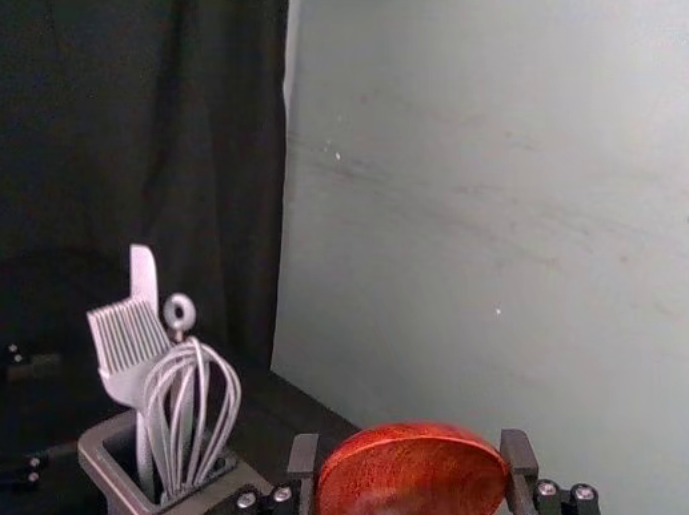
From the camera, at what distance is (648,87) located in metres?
0.562

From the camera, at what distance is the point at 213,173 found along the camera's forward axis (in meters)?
0.892

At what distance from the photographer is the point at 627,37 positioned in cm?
56.3

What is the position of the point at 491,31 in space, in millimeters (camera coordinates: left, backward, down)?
(-186, -654, -287)

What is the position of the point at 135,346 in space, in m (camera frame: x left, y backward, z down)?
(0.105, -0.270, 0.045)

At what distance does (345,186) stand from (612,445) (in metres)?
0.550

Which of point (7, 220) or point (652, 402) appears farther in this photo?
point (7, 220)

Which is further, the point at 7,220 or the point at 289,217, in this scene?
the point at 289,217

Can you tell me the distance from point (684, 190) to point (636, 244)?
0.081 m

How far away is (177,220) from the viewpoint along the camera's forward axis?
35.78 inches

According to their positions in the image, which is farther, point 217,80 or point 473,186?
point 217,80

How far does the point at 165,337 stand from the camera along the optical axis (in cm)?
28.0

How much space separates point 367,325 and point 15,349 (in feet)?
1.923

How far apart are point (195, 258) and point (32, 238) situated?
25.6cm

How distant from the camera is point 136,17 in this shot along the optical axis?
28.81 inches

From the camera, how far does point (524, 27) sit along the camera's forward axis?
0.627 metres

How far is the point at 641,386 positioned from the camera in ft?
2.142
